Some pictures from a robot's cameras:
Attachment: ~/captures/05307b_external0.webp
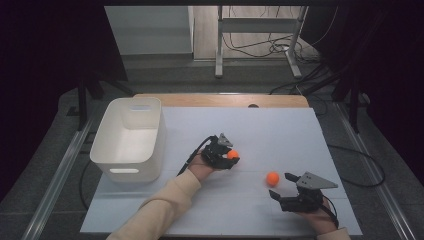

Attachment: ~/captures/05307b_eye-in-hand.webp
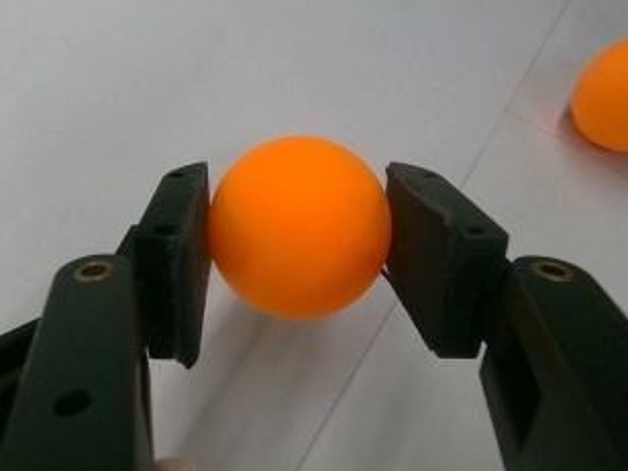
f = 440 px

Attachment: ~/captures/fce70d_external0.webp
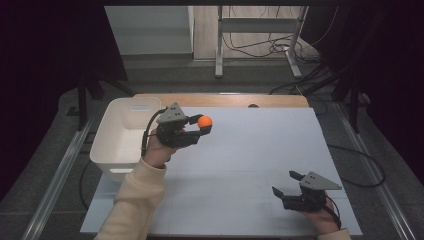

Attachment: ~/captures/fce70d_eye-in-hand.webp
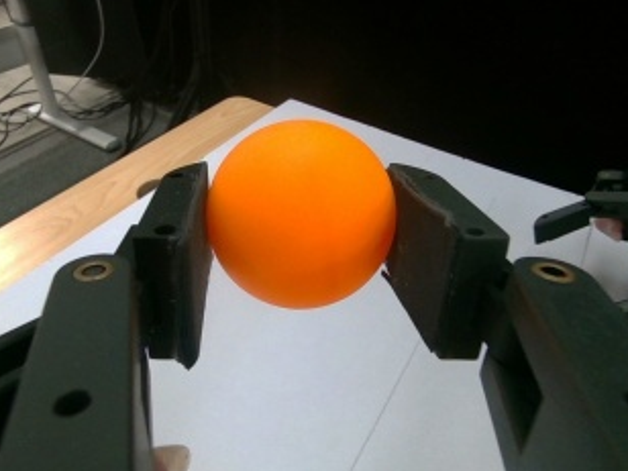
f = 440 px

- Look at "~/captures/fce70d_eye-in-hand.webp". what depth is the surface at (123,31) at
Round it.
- 167 centimeters
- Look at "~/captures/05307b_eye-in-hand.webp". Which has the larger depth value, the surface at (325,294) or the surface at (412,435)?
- The surface at (412,435)
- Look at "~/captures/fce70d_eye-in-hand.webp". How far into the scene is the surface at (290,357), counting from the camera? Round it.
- 32 centimeters
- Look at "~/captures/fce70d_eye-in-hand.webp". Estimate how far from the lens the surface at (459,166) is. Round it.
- 55 centimeters
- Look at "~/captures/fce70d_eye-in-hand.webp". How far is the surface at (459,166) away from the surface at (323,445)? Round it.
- 38 centimeters
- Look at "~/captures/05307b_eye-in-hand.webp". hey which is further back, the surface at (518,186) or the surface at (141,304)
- The surface at (518,186)
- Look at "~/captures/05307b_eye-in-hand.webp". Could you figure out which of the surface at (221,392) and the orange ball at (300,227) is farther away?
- The surface at (221,392)
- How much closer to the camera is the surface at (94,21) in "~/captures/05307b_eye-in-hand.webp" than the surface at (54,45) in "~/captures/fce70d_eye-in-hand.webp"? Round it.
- 163 centimeters
